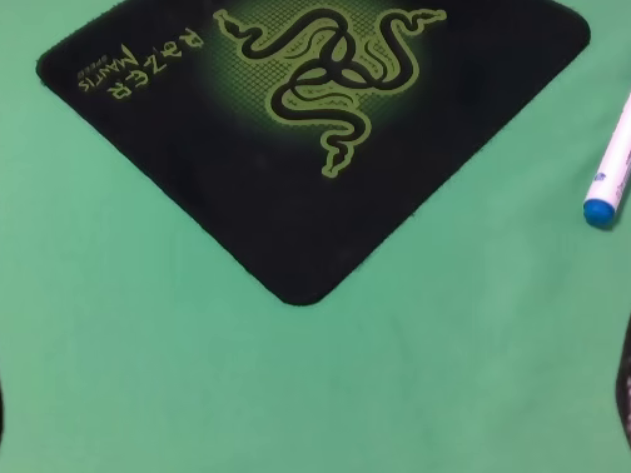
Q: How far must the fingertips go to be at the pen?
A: 36.5 centimetres
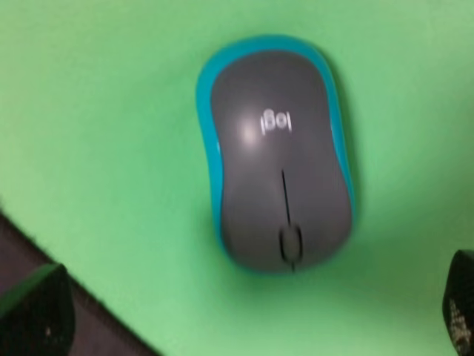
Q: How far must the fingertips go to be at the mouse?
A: 5.5 centimetres
